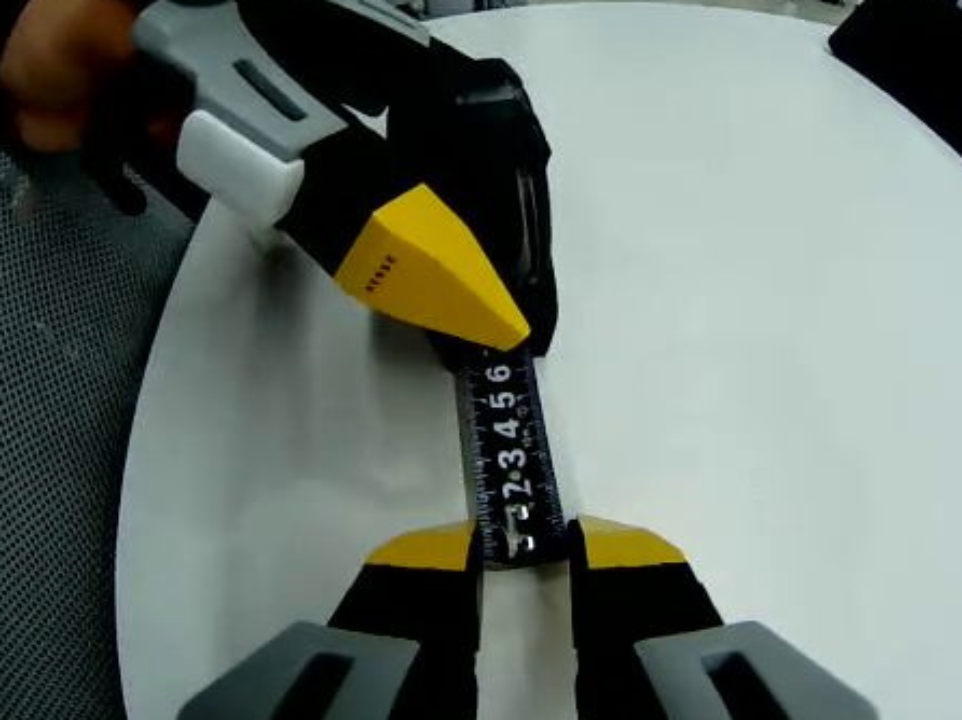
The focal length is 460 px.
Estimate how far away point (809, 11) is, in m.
2.62
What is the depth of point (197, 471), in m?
0.14
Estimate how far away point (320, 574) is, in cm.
11.7
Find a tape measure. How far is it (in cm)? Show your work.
Pixel: (505, 447)
Edges: (467, 465), (549, 449)
Apparent span = sqrt((549 - 467)**2 + (465 - 449)**2) = 84 px
Physical span ~ 2.4 cm
Distance from the camera = focal length * physical span / apparent span = 460 * 2.4 / 84 = 13.1 cm
